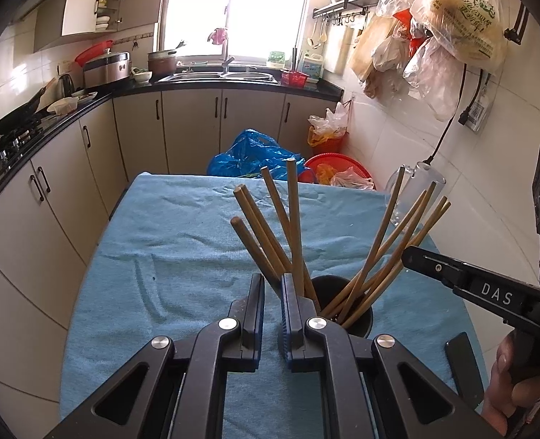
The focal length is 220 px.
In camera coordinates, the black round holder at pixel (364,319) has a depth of 7 inches.
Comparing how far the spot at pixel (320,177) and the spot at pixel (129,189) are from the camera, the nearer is the spot at pixel (129,189).
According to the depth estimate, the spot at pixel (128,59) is 36 inches from the camera.
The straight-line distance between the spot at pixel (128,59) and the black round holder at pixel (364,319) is 66 inches.
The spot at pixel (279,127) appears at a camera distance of 51 inches.
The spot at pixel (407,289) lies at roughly 13 inches from the camera.
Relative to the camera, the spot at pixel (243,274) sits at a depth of 12 inches.
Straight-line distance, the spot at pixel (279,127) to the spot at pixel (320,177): 23 inches.
